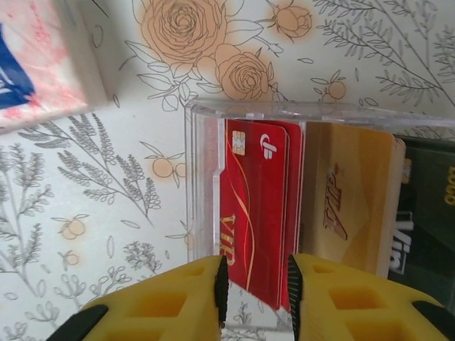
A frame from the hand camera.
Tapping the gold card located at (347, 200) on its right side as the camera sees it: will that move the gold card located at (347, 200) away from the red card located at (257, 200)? No
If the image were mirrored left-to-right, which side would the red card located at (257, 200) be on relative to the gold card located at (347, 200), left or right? Right
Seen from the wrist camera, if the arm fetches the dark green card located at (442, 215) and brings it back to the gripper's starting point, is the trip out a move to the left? No
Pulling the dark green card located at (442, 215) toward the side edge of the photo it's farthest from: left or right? Left
